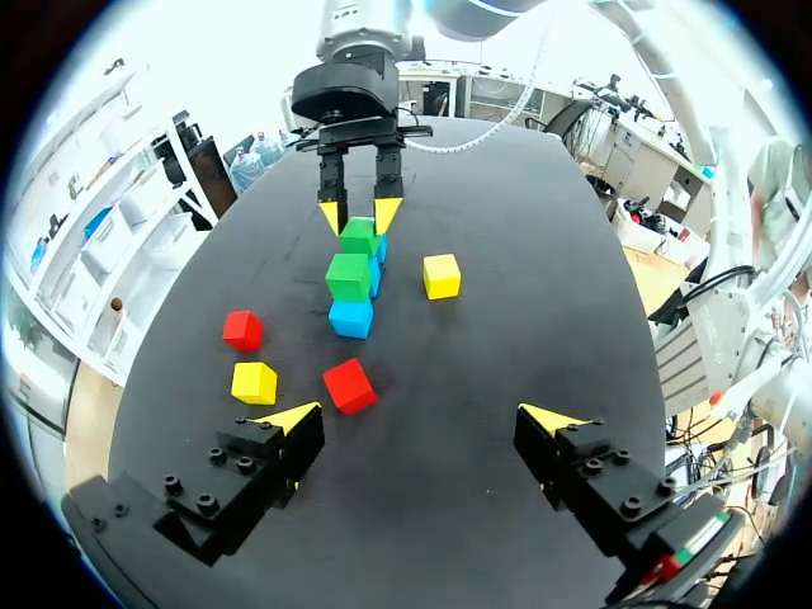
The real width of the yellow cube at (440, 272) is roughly 4 centimetres.
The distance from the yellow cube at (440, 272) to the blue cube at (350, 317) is 9 centimetres.
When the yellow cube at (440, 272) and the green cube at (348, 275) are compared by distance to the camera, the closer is the green cube.
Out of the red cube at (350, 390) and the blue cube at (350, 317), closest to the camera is the red cube.
